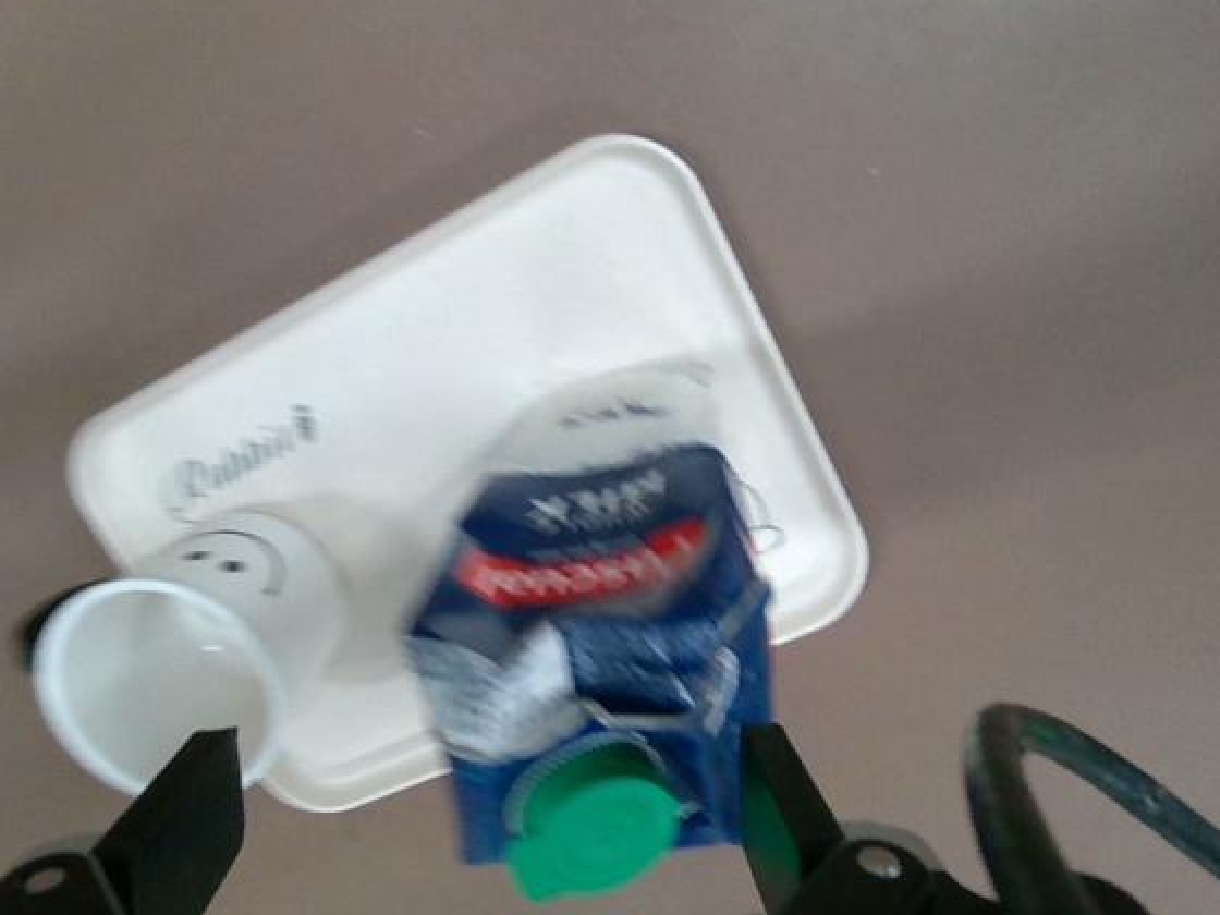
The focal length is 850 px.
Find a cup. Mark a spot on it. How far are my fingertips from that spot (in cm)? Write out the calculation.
Where the fingertips would meet: at (489, 739), depth ≈ 16.4 cm
Cup: at (140, 652), depth ≈ 29.9 cm
Ahead = object depth - fingertip depth = 29.9 - 16.4 = 13.5 cm
Right of the fingertips ≈ -13.4 cm
Down from the fingertips ≈ 1.9 cm
Total distance = sqrt(ahead^2 + right^2 + down^2) = sqrt(13.5^2 + (-13.4)^2 + 1.9^2) = 19.1 cm
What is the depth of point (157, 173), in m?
0.344
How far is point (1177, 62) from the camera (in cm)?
29.3
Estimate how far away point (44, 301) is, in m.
0.364
